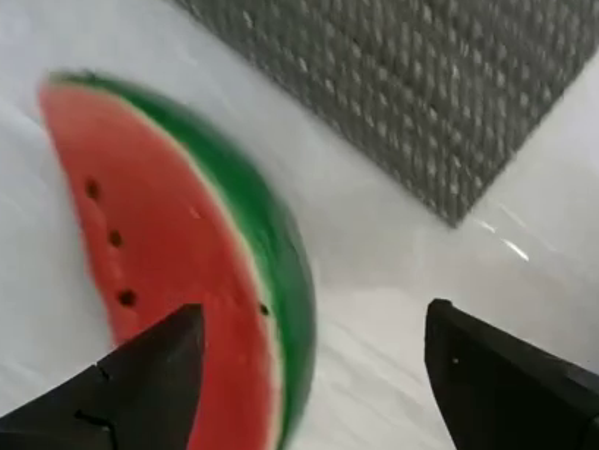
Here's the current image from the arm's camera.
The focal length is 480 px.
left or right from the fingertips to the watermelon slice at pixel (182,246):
Left.
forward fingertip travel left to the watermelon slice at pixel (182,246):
0.8 inches.
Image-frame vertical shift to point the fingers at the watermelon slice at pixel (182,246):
Up.
